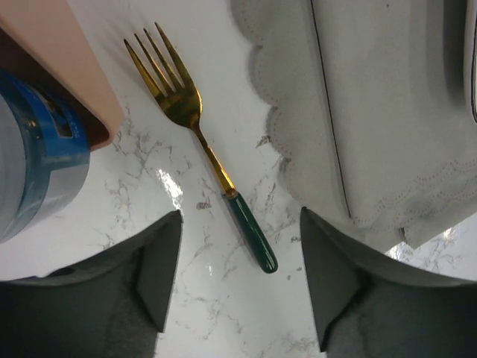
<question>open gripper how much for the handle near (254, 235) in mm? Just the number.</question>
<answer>13</answer>
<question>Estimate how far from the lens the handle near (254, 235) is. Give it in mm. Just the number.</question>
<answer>216</answer>
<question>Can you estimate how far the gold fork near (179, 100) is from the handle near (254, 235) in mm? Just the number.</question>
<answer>108</answer>
